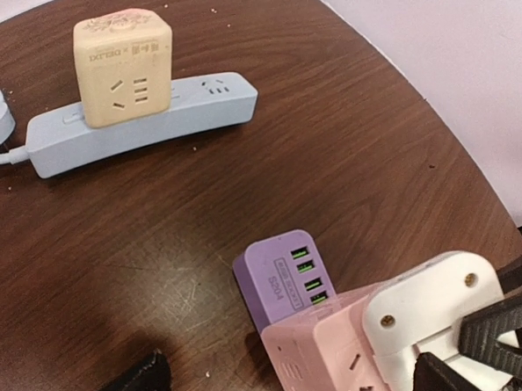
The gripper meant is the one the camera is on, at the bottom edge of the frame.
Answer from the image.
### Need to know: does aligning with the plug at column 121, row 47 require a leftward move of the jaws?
yes

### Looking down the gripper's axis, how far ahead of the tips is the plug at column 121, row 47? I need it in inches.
3.3 in

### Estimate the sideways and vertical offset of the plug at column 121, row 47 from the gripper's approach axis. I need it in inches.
3.5 in left; 4.7 in up

